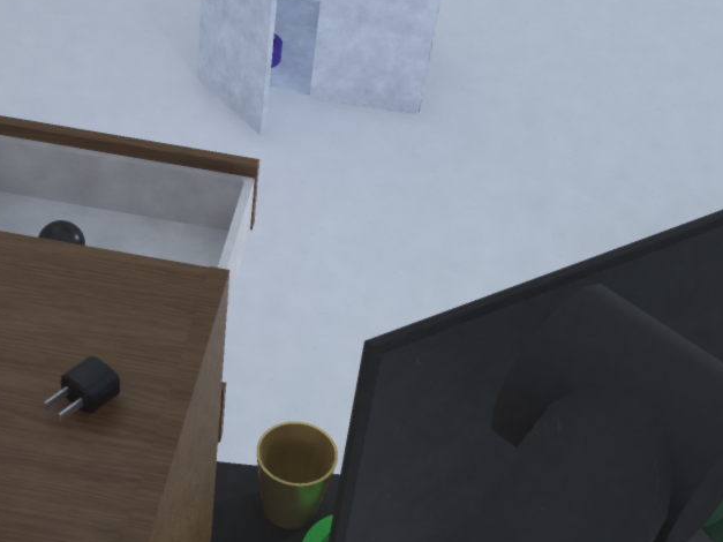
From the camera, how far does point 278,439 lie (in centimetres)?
128.4

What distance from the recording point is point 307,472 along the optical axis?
1.312 m

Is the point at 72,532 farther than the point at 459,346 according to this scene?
No

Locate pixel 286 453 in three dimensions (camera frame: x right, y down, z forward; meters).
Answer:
(-0.079, 0.193, 1.301)

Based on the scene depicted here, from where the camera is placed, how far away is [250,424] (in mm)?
2287

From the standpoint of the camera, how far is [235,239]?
1065 millimetres

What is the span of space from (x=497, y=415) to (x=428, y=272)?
6.441 ft

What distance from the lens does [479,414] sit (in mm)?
908

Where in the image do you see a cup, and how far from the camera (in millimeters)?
(294, 464), 1311 millimeters

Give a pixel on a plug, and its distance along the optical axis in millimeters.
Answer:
[87,388], 727 millimeters

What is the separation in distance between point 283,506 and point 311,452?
7.0 centimetres

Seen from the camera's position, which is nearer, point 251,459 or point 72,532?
point 72,532

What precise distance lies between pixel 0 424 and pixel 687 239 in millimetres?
502

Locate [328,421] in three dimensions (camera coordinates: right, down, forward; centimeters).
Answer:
(-6.3, 28.3, 231.8)

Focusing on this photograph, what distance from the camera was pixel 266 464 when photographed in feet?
4.224

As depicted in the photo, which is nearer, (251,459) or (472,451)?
(472,451)

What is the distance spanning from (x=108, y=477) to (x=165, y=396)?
0.071 meters

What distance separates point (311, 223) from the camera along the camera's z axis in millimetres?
2737

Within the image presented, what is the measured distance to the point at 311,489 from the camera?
1.232m
